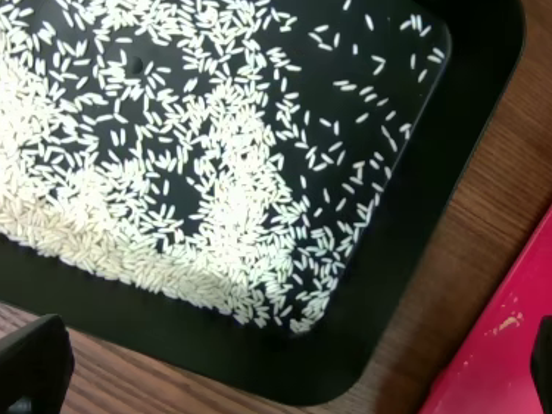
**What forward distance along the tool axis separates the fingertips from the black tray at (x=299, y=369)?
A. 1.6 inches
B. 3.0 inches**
B.

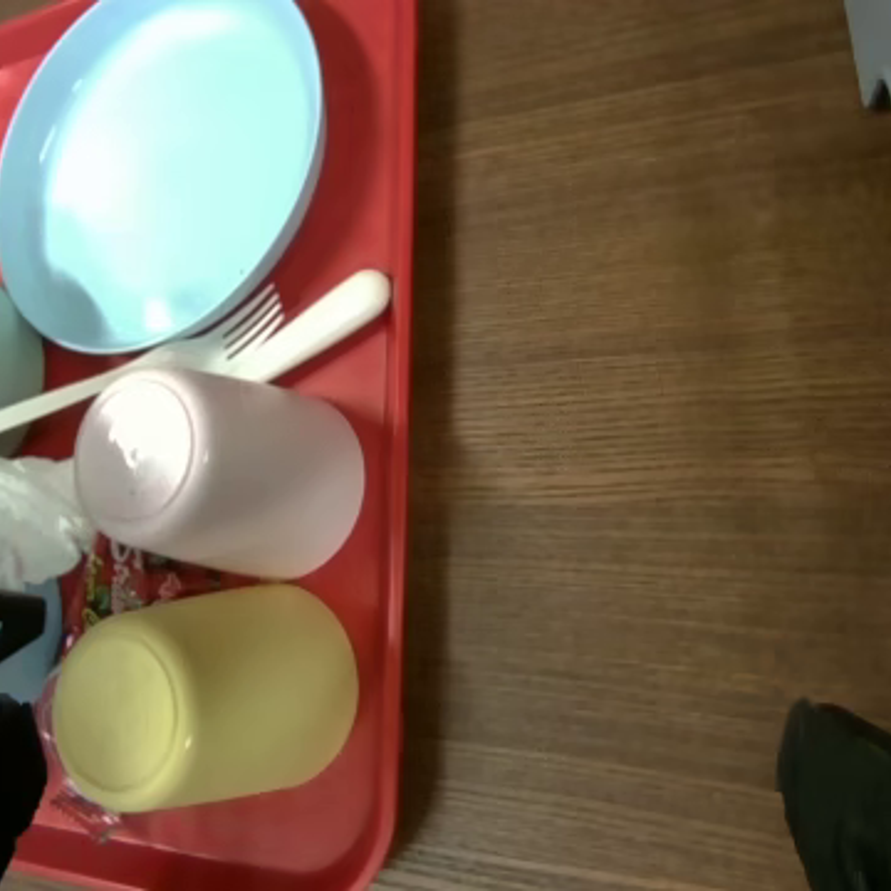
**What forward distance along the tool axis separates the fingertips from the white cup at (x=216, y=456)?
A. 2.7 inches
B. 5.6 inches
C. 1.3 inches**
B.

